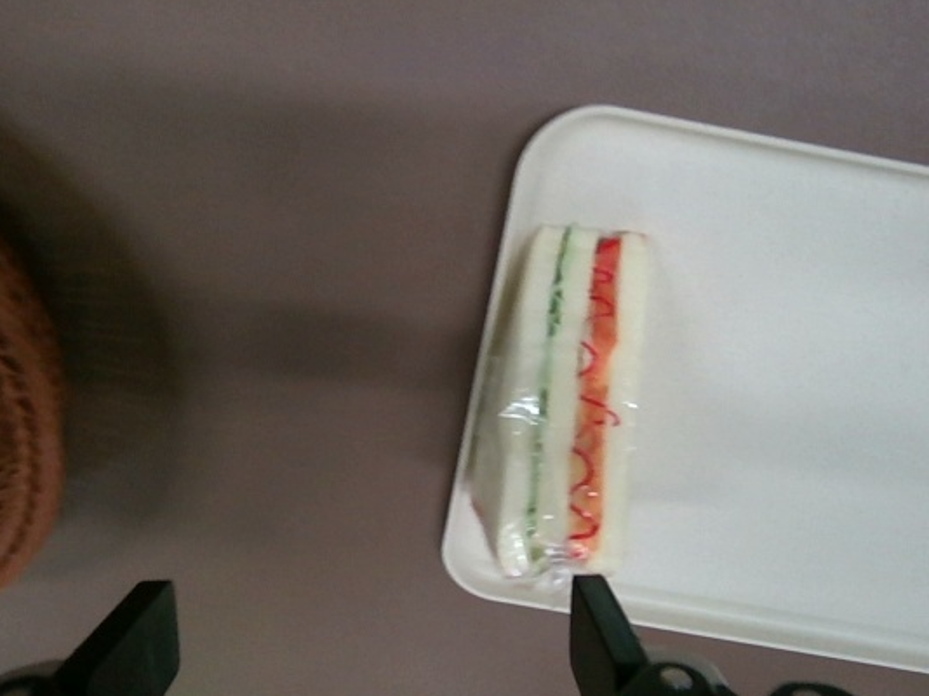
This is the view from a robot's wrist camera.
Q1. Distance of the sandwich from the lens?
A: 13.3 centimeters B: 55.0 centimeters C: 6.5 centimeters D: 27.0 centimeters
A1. D

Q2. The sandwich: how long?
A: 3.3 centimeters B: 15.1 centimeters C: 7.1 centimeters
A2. B

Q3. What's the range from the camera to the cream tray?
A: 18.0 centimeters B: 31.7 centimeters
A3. B

